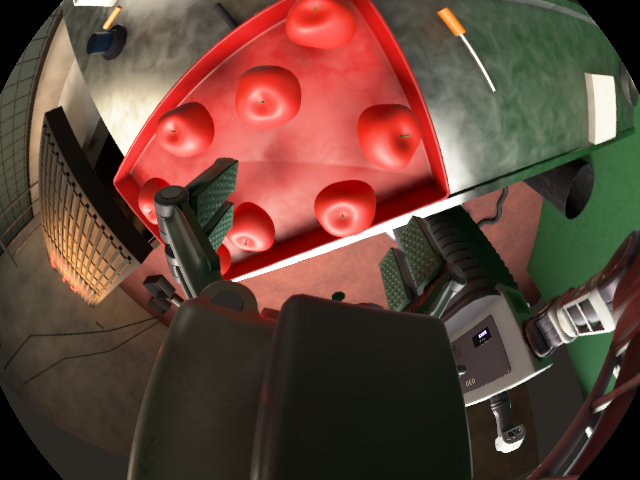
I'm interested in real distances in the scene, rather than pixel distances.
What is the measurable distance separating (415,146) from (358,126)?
8.4 cm

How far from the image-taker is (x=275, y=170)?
1.424 feet

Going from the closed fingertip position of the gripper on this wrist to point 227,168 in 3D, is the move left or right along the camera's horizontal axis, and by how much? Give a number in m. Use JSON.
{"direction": "left", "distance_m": 0.048}

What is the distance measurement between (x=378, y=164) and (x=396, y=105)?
89mm

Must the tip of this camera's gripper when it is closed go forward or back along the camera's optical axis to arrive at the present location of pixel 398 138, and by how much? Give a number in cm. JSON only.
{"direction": "forward", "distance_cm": 11.3}

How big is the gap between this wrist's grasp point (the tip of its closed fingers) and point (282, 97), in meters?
0.19

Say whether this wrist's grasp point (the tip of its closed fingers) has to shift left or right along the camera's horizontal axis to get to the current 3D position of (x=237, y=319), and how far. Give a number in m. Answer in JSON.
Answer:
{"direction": "left", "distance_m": 0.018}

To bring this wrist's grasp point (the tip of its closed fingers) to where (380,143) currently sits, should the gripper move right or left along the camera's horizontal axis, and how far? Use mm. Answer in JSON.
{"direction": "right", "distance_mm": 78}

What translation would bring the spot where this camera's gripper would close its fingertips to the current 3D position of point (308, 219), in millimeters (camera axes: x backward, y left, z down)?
(-374, 27, -36)

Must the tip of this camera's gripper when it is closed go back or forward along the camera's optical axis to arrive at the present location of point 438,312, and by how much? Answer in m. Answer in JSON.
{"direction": "back", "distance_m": 0.060}

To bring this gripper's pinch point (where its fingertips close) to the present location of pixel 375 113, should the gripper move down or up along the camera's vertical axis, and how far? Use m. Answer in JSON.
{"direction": "up", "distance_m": 0.152}

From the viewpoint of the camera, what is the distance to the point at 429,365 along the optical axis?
0.084ft

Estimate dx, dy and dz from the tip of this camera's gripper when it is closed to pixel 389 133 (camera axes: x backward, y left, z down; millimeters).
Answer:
(-100, -89, -121)

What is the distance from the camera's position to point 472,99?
29.4 centimetres

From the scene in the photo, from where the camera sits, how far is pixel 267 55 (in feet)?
0.92

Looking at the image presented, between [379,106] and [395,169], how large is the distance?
0.09 metres

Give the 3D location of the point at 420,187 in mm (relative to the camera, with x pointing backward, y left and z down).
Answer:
(-429, -226, -118)

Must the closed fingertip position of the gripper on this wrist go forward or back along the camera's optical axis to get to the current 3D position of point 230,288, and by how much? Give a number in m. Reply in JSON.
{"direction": "back", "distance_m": 0.084}

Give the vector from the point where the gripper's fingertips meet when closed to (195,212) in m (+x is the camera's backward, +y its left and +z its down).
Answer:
(0.055, 0.053, 0.002)

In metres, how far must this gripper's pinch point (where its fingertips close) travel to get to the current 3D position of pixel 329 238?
0.33
